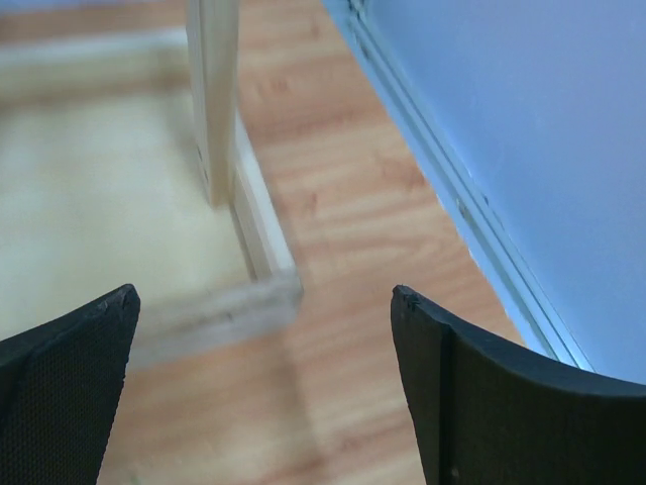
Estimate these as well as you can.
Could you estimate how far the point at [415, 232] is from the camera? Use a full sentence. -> Relative to the camera, the point at [415, 232] sits at a depth of 0.35 m.
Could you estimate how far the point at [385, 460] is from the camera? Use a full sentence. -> Relative to the camera, the point at [385, 460] sits at a depth of 0.26 m.
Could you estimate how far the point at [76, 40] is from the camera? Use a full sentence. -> Relative to the camera, the point at [76, 40] sits at a depth of 0.38 m.
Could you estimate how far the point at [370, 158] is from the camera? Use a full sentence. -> Relative to the camera, the point at [370, 158] sits at a depth of 0.37 m.
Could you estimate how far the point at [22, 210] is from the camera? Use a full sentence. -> Relative to the camera, the point at [22, 210] sits at a depth of 0.28 m.
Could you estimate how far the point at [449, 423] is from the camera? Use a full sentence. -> Relative to the camera, the point at [449, 423] sits at a depth of 0.10 m.
